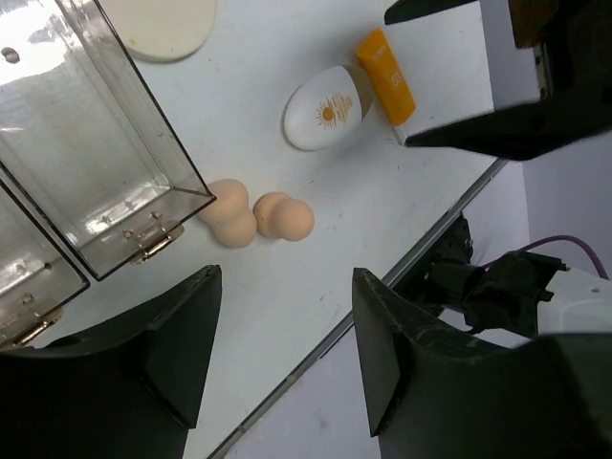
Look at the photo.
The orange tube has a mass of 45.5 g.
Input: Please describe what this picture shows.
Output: The picture shows a white table holding a clear box with metal latches, beige gourd-shaped objects, a white rounded item with a sun-like design, an orange tube and a pale disc, with black gripper fingers at the bottom and another black robotic device at the right.
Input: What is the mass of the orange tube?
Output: 45.5 g
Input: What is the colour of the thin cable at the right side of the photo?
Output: The thin cable is purple.
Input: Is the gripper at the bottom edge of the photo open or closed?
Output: The gripper is open.
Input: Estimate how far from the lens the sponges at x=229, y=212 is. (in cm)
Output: 26.6
